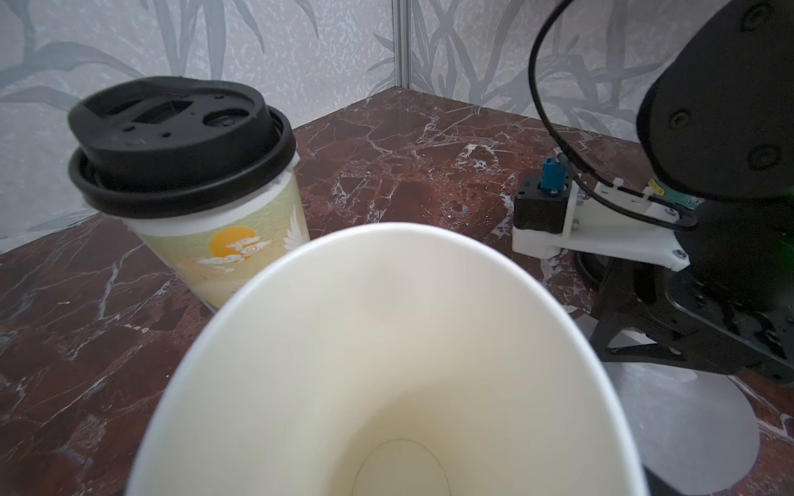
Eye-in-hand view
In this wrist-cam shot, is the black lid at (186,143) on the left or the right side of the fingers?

Left

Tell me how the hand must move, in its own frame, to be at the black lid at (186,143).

7.7 cm left, 7.4 cm up and 4.5 cm forward

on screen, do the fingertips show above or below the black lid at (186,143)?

Below

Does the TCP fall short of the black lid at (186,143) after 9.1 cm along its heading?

No

